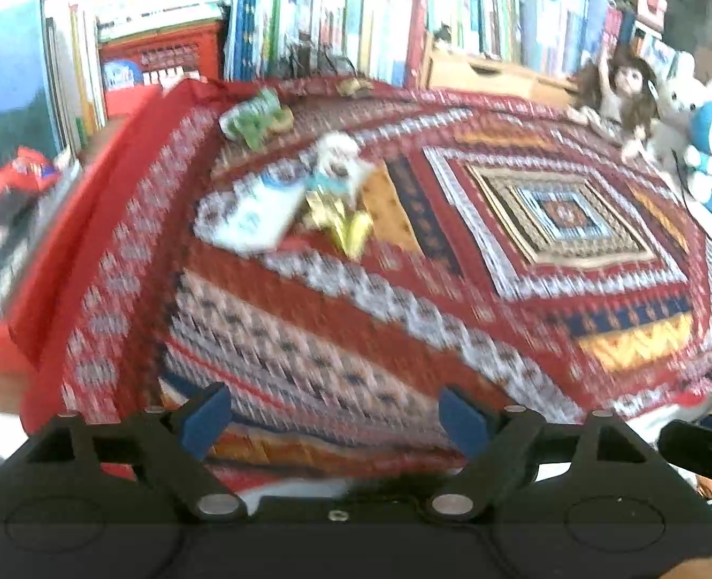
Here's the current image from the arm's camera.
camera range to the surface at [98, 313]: 23.9 cm.
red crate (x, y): [159, 67]
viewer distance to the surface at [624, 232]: 43.7 cm.
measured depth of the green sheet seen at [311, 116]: No green sheet in view.
